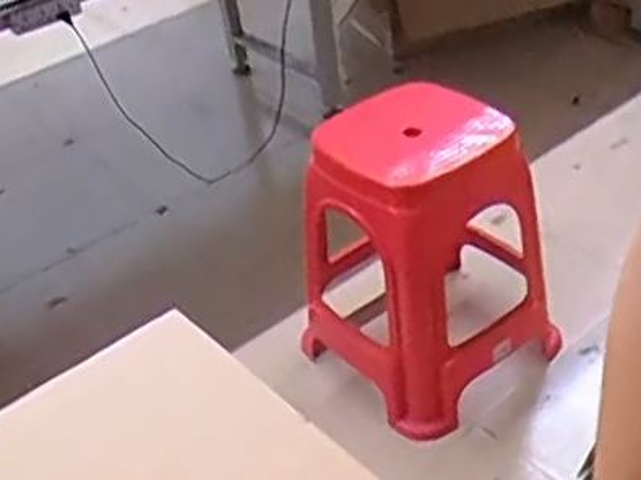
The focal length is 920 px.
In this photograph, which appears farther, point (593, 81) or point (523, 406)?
point (593, 81)

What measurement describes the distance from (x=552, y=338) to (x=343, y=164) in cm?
49.3

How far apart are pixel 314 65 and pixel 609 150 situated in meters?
0.75

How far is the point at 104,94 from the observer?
9.009ft

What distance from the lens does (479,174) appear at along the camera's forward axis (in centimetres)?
138.8

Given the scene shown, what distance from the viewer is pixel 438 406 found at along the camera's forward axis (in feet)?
4.94

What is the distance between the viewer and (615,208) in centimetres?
207.1

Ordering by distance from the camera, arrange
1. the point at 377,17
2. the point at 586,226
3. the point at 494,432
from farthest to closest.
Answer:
the point at 377,17, the point at 586,226, the point at 494,432

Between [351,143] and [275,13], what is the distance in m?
1.31

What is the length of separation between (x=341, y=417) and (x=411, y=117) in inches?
21.20

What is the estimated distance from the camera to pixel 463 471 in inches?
57.93

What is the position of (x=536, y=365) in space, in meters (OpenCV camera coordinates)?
(0.380, 0.221, 1.606)

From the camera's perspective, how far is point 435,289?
55.98 inches

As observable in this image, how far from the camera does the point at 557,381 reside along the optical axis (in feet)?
5.15

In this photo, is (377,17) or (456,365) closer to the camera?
(456,365)

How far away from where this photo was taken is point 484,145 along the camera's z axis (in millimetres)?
1393

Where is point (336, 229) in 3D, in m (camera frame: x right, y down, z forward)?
(0.028, -0.018, 1.577)

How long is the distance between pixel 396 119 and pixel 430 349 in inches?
15.39

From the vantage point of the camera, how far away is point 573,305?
79.40 inches

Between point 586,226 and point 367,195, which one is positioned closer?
point 367,195

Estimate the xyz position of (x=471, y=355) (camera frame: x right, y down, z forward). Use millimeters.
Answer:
(239, 184, 1446)

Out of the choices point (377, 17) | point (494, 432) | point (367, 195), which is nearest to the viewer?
point (367, 195)

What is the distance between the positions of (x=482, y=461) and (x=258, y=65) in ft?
5.13
